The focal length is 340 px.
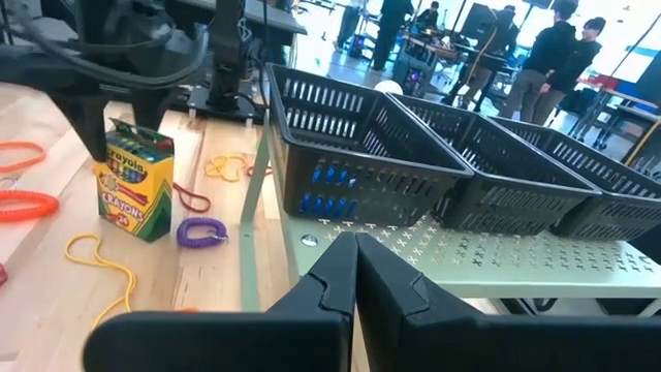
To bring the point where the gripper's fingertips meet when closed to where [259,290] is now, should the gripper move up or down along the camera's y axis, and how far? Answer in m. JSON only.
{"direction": "down", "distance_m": 0.084}

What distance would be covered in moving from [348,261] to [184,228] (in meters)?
0.335

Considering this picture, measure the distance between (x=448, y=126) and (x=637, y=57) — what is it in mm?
3572

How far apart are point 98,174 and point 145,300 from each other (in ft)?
0.441

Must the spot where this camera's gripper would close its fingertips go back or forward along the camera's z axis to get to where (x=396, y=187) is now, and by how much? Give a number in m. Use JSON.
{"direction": "forward", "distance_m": 0.078}

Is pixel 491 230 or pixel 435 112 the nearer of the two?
pixel 491 230

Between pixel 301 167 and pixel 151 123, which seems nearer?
pixel 301 167

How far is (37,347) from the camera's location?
239 millimetres

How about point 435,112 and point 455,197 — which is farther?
point 435,112

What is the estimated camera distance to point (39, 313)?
0.259 meters

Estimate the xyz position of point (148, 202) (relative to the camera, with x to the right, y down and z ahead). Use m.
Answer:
(-0.173, 0.013, 0.321)

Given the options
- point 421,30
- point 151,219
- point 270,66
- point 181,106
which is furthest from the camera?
point 421,30

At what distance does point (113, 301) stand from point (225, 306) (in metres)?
0.094

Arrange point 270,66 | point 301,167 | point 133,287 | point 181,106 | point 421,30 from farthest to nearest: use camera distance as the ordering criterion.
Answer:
point 421,30 → point 181,106 → point 133,287 → point 270,66 → point 301,167

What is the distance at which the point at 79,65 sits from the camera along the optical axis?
242 millimetres

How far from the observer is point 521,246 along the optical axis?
0.241m

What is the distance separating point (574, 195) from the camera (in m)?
0.219

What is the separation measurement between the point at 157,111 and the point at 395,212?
277mm

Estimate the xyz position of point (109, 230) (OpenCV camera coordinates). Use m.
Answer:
(-0.227, 0.045, 0.347)

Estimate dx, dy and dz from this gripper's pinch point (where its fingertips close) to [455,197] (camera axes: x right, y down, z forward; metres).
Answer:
(0.070, -0.012, 0.100)

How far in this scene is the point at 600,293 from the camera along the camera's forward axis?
233mm

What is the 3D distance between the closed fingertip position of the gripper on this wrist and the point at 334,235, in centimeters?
8.6

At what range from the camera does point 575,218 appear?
0.822 ft

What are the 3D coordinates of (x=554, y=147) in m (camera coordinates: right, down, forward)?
(0.253, -0.046, 0.372)

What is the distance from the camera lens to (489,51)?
3.384 meters

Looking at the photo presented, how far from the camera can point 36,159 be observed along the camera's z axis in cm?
40.8

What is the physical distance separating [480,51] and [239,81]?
341.0 cm
